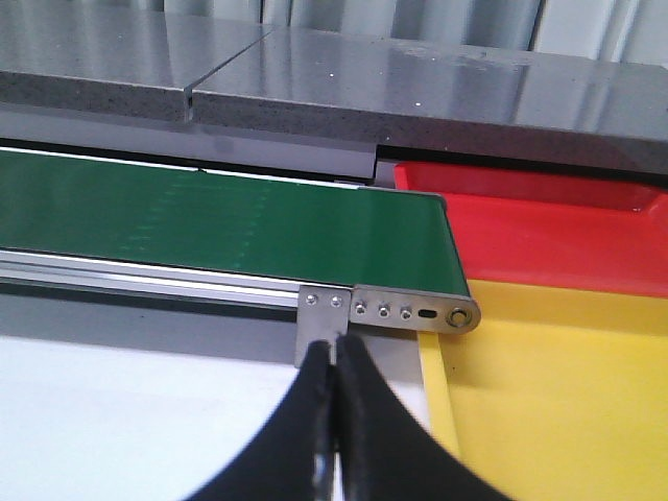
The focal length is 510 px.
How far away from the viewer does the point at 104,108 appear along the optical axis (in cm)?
60.6

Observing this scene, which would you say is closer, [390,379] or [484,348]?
[390,379]

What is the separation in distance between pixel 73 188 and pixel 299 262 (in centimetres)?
20.0

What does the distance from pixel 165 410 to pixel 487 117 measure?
472 mm

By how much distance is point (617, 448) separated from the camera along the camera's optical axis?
314 mm

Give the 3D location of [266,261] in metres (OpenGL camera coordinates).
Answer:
(-0.042, -0.015, -0.338)

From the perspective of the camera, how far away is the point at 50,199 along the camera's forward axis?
388mm

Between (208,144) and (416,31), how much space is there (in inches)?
28.62

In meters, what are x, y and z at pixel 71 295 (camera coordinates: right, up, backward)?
(-0.200, -0.044, -0.401)

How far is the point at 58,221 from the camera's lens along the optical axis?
1.180 ft

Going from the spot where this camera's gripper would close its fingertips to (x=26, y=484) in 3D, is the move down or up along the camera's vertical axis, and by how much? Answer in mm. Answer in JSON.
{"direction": "down", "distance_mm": 95}

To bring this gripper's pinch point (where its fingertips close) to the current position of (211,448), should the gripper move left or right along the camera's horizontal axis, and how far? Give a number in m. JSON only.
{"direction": "left", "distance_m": 0.071}

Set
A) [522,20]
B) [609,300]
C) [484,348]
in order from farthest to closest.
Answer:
1. [522,20]
2. [609,300]
3. [484,348]

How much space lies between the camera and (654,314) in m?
0.411

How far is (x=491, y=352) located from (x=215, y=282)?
20.7 centimetres

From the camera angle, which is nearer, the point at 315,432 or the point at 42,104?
the point at 315,432

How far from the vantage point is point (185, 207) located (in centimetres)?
39.6

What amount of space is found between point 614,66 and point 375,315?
0.955 meters

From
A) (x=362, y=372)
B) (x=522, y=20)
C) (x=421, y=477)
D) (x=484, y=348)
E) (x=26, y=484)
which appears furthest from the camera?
(x=522, y=20)

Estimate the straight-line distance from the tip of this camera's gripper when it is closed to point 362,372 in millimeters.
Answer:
23

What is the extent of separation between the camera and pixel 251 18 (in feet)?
3.743

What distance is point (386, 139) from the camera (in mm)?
597

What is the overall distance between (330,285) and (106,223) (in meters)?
0.167

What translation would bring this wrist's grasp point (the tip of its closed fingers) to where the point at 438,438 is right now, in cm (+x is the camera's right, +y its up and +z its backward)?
(5.6, -7.7, -16.4)

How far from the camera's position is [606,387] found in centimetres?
35.8

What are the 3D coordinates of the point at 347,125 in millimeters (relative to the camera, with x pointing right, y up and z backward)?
(19, 130, -594)

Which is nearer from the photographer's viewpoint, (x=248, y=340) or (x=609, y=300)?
(x=248, y=340)
